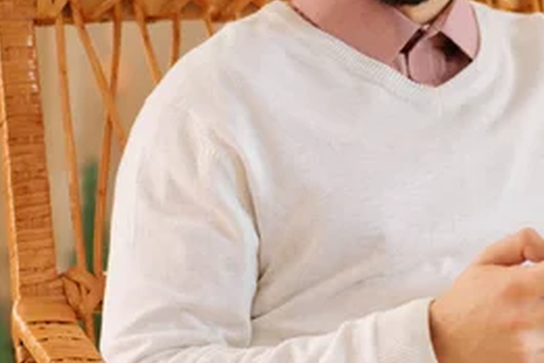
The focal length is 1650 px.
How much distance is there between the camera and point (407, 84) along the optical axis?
1.35 meters

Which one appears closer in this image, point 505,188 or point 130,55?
point 505,188

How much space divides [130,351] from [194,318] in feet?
0.17

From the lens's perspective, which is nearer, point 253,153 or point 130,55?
point 253,153

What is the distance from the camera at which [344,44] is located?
4.45 ft

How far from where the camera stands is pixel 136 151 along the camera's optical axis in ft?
4.29

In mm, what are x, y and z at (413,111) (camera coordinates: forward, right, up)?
(1344, 115, 57)

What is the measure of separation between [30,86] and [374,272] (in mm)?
396

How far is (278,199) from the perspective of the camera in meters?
1.29

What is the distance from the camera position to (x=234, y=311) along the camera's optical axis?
124cm

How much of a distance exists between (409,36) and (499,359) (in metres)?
0.34

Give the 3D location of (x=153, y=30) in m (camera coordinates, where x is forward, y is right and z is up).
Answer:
(2.52, -0.18, 0.23)

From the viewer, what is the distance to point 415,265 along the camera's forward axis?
4.24ft

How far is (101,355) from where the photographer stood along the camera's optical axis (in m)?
1.27

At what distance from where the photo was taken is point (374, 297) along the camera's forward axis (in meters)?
1.28

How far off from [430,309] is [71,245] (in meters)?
1.39

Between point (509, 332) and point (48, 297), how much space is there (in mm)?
501

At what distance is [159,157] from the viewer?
128cm

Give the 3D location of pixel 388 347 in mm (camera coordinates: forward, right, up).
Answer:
(1135, 79, -112)

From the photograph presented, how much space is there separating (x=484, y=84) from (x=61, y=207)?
3.90 feet
